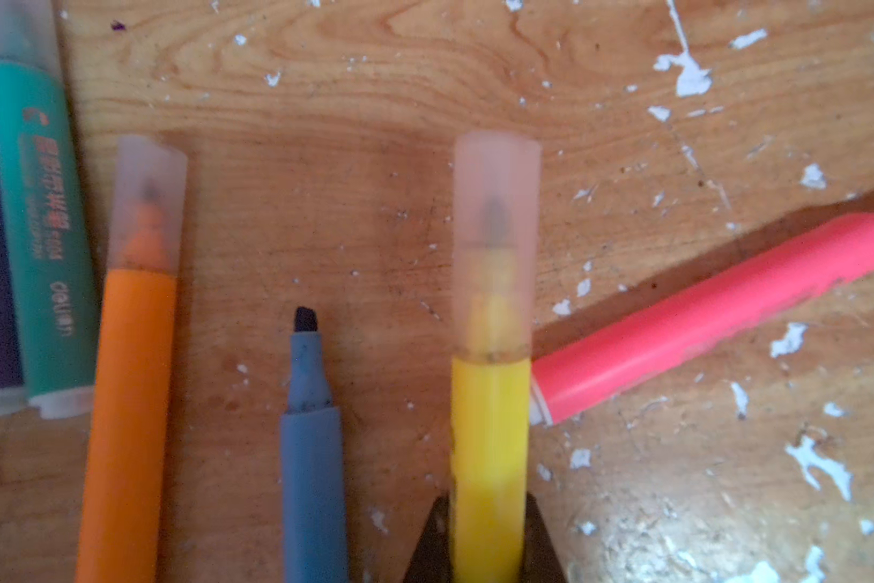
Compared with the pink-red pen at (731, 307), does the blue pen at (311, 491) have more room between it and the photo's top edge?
yes

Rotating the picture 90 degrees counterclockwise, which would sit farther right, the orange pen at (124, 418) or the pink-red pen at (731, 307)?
the orange pen

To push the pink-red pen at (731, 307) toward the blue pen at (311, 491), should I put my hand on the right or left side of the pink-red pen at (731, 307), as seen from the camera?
right

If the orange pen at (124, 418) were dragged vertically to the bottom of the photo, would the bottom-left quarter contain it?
yes

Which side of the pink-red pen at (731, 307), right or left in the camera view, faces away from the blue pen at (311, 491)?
right

